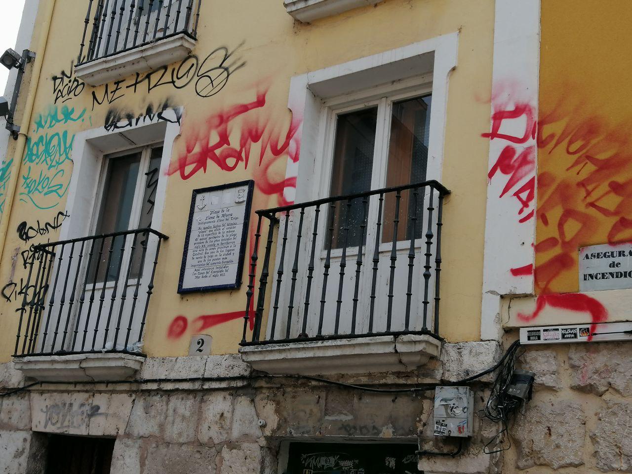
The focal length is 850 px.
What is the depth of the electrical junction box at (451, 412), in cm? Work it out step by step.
Endpoints: (453, 386), (453, 436)
Physical size ≈ 31.1 cm
Apparent size = 436 - 386 = 50 px
Distance from the camera = focal length × physical size / apparent size = 850 × 31.1 / 50 = 528.7 cm
